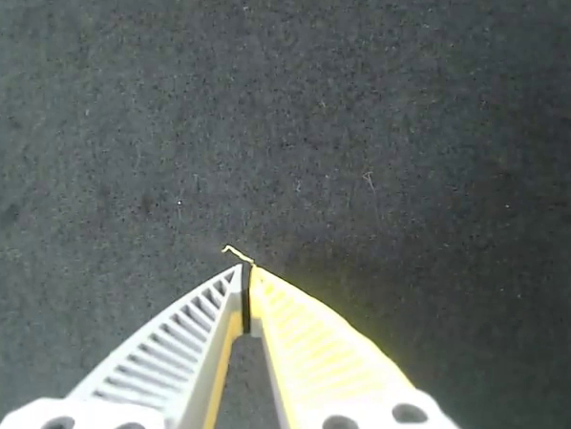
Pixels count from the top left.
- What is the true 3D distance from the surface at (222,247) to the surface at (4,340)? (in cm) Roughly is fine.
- ~9 cm
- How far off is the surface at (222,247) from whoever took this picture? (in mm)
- 154 mm, roughly.
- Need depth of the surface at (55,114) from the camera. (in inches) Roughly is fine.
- Roughly 7 in from the viewpoint.
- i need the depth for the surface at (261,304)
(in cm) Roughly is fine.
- Roughly 11 cm.
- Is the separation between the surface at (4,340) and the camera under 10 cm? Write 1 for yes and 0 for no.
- 0
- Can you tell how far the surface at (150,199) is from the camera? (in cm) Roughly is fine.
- Depth: 16 cm.
